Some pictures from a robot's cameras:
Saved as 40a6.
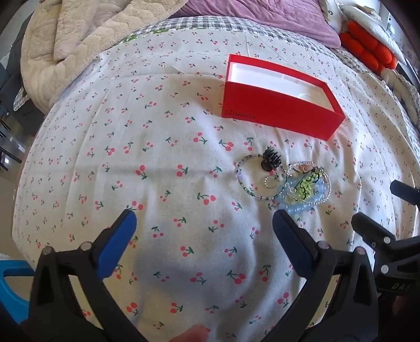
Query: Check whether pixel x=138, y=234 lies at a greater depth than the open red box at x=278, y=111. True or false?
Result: false
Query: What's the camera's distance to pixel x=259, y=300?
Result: 4.3 in, roughly.
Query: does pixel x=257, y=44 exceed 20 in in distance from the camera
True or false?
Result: false
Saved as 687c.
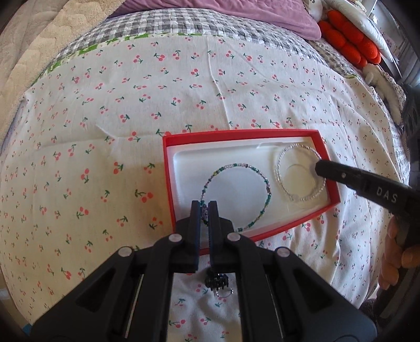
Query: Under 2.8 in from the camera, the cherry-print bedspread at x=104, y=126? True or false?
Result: false
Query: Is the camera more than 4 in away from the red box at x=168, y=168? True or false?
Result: true
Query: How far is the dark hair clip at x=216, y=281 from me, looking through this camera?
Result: The dark hair clip at x=216, y=281 sits about 5.0 in away.
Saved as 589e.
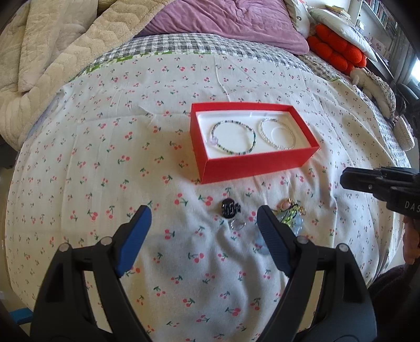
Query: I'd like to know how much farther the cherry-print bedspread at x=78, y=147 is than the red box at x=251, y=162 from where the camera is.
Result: 1.2 in more distance.
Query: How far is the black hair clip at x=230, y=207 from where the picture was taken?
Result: 7.5 in or so.
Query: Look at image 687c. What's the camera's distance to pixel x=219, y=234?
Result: Depth: 3.1 in.
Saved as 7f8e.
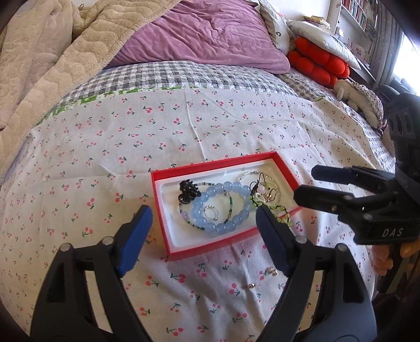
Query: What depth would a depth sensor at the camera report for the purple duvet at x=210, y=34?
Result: The purple duvet at x=210, y=34 sits about 18.1 in away.
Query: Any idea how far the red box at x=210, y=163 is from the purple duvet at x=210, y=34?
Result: It comes to 22.0 in.
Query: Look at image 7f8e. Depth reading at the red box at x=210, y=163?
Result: Approximately 7.6 in.
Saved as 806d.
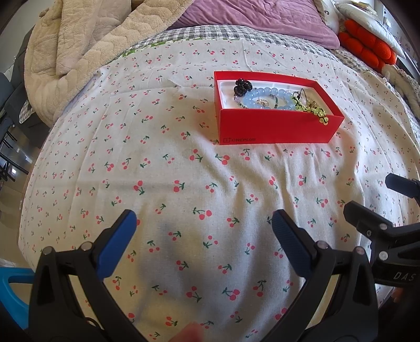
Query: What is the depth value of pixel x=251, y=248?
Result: It's roughly 5.4 in from the lens.
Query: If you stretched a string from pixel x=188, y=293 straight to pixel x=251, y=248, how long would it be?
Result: Just about 2.9 in.
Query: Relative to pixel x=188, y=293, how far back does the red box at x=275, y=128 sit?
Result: Close to 2.4 in.
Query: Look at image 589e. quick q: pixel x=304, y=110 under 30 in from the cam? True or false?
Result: true
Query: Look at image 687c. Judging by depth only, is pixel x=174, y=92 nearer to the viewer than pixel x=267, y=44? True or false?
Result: true
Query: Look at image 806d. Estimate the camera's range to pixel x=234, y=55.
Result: The depth is 12.6 in.
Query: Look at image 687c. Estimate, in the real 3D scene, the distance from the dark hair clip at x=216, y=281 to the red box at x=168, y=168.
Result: About 4.6 in, straight-line.
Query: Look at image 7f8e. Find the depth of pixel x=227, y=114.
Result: 13.6 in or so.
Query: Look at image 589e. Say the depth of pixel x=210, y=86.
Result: 12.0 in.
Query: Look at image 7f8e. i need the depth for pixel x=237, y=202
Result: It's 7.1 in away.
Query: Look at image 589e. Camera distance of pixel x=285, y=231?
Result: I'd estimate 3.1 in.
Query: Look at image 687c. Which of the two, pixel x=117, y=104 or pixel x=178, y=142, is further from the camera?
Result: Pixel x=117, y=104 sits farther back.
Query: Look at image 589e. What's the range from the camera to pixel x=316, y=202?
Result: Depth: 8.1 in.
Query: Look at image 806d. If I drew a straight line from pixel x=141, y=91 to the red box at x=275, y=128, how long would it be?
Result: Around 9.7 in.
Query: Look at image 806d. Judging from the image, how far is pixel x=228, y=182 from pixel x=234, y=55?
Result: Best guess: 12.7 in.
